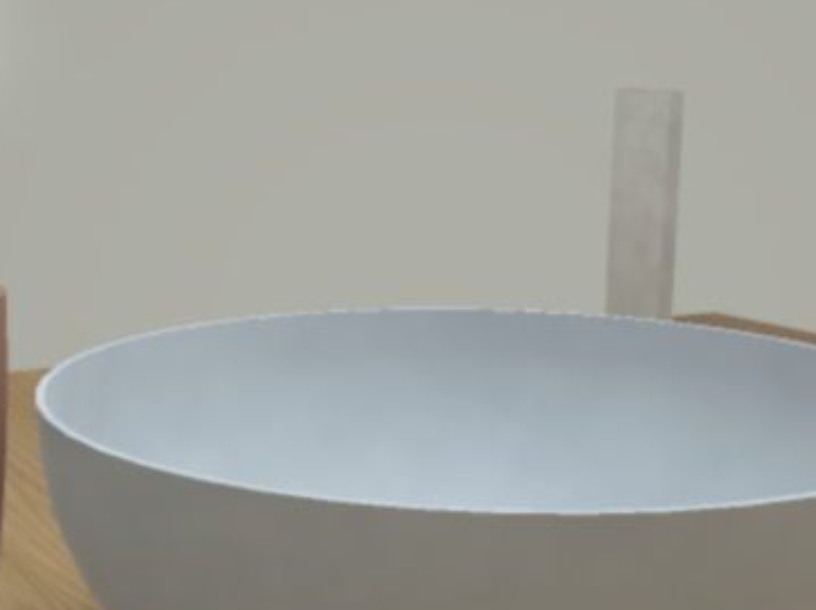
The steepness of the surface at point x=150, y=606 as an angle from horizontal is 70°.
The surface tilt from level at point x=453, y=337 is 87°.
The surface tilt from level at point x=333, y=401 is 71°.
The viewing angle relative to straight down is 81°.
